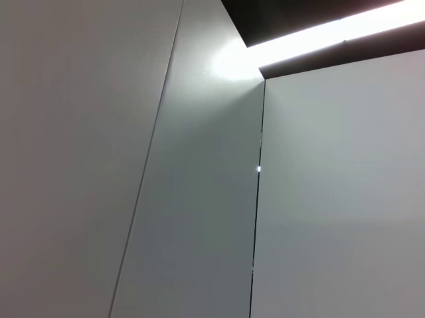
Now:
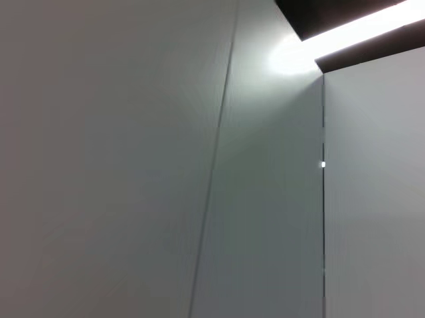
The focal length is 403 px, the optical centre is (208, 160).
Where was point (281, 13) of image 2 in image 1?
[228, 16]
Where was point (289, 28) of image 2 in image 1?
[235, 33]
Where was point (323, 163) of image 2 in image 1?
[259, 167]
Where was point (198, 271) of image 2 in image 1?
[122, 274]
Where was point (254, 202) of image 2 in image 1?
[187, 203]
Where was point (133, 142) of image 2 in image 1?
[57, 135]
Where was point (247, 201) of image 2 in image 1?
[180, 202]
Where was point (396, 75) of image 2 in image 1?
[332, 86]
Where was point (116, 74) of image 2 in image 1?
[42, 60]
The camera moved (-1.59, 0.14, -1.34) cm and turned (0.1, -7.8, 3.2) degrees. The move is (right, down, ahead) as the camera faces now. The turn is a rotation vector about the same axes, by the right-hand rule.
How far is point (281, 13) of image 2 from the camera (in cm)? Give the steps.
In image 1: (228, 16)
Lens distortion: small
Corrected for the turn = (228, 16) rotated by (-0.1, 7.8, -3.2) degrees = (275, 12)
Shift in x = 275 - 281 = -6 px, too small to triangulate
Depth ≈ 92.2 cm
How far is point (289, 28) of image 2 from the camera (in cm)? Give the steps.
In image 1: (235, 33)
Lens distortion: small
Corrected for the turn = (235, 33) rotated by (-0.1, 7.8, -3.2) degrees = (284, 29)
Shift in x = 284 - 289 = -5 px, too small to triangulate
Depth ≈ 95.2 cm
